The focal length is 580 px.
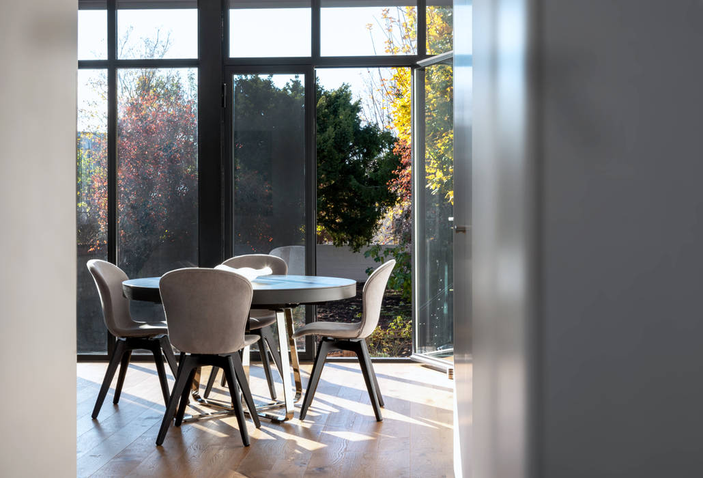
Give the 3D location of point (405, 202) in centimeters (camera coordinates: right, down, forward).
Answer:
(56, -38, 615)

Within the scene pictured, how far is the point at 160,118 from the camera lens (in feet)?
17.3

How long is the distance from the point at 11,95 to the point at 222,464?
80.1 inches

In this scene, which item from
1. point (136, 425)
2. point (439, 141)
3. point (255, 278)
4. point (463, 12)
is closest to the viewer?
point (463, 12)

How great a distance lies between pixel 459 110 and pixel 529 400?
66.3 inches

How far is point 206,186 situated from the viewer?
17.0 feet

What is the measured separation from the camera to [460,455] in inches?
81.3

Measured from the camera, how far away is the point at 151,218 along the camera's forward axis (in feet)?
17.3

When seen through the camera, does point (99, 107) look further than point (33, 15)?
Yes

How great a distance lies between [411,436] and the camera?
3.13 meters

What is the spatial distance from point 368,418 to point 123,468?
1390 millimetres

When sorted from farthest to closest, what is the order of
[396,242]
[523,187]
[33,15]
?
1. [396,242]
2. [33,15]
3. [523,187]

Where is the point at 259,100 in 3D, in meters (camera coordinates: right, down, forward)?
(-0.82, -1.23, 5.20)

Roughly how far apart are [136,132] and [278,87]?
136cm

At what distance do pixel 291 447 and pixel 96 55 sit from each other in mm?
4076

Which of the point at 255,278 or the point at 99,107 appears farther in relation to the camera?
the point at 99,107

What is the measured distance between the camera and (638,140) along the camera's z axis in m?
0.47

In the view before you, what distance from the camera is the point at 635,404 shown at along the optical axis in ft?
1.54

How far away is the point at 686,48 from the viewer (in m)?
0.45

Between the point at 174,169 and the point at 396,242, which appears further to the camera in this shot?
the point at 396,242

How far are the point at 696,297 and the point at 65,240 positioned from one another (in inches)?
49.2

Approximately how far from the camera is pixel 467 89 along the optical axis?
1.67 meters

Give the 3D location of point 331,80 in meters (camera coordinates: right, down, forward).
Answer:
(-0.18, -1.43, 5.26)
